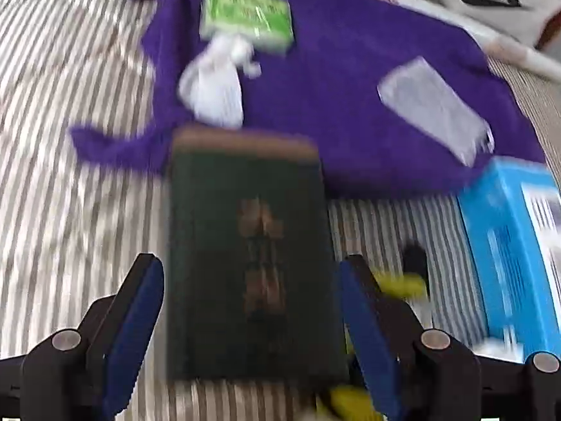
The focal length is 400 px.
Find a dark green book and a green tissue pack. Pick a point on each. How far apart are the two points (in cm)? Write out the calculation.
Dark green book: at (251, 256), depth ≈ 16.5 cm
Green tissue pack: at (248, 16), depth ≈ 30.2 cm
Gap across the image ≈ 15.7 cm
Depth gap = 30.2 - 16.5 = 13.7 cm
Total distance = √(gap across the image² + depth gap²) = √(15.7² + 13.7²) = 20.8 cm
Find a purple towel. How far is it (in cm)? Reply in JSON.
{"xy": [341, 76], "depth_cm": 33.3}
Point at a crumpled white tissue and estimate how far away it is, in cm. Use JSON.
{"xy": [216, 84], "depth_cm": 25.9}
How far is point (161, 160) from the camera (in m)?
0.211
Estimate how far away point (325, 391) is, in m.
0.179
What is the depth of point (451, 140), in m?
0.324
